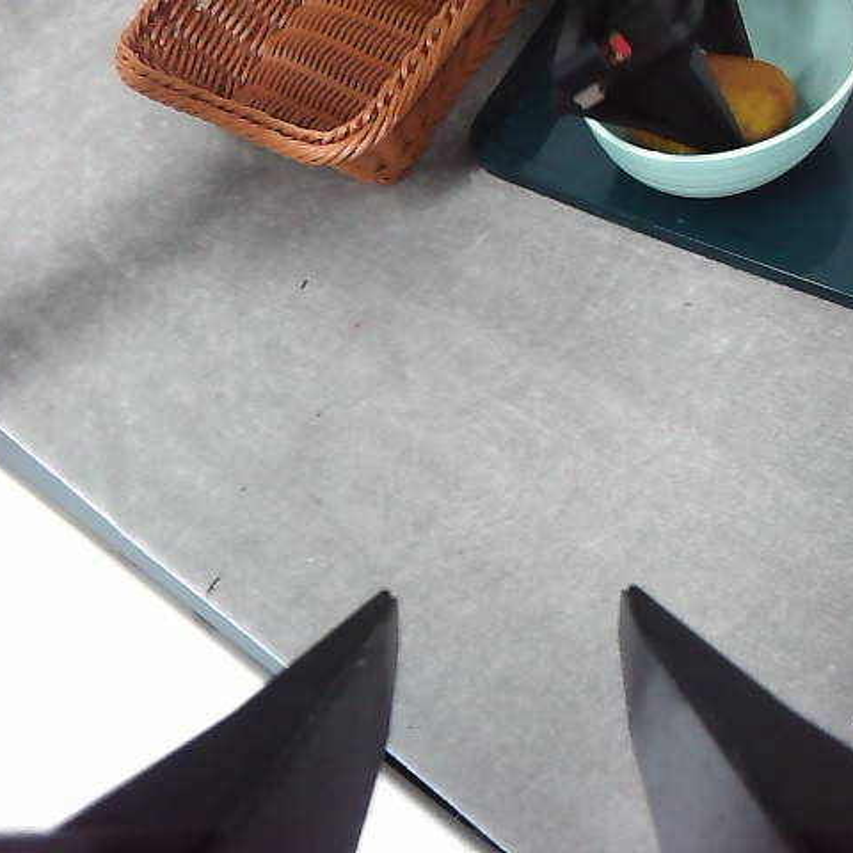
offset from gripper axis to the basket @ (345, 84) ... 9.0 cm to the left / 8.7 cm up
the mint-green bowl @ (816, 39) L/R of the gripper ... right
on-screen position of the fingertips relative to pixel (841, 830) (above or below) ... above
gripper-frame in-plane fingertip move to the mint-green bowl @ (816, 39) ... 13.4 cm to the right / 10.1 cm up
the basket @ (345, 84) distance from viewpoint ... 45.5 cm
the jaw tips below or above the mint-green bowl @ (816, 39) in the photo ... below
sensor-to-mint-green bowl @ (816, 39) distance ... 34.7 cm
